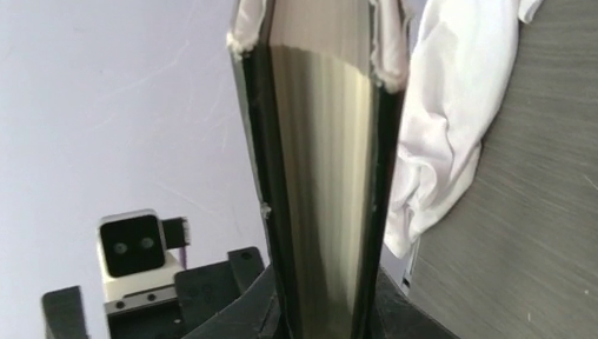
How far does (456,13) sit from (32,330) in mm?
640

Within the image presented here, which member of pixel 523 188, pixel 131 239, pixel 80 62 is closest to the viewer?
pixel 131 239

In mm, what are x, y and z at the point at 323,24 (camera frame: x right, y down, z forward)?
(3, -18, 64)

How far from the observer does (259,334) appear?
3.47 inches

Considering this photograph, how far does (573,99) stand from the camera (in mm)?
403

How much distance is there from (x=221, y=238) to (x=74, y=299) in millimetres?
359

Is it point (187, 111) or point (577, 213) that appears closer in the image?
point (577, 213)

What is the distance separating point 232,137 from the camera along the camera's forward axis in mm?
640

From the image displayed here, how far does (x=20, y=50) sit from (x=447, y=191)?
483 millimetres

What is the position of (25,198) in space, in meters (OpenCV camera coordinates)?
(-0.316, 0.035, 0.609)

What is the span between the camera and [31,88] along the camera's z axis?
583mm

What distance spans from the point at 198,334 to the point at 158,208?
22.70 inches

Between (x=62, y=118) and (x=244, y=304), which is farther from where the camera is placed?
(x=62, y=118)

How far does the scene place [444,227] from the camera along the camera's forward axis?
1.902 feet

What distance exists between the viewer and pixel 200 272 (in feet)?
1.149

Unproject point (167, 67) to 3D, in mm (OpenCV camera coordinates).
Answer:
(-149, -116, 605)

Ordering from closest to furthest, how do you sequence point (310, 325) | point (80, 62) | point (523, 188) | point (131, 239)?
1. point (310, 325)
2. point (131, 239)
3. point (523, 188)
4. point (80, 62)

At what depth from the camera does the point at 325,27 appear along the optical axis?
6.4cm

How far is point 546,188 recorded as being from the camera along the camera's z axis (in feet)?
1.377

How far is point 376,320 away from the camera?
0.095m

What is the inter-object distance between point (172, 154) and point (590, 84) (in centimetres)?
45.4

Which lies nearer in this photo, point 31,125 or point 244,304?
point 244,304

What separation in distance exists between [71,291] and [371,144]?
30.1cm
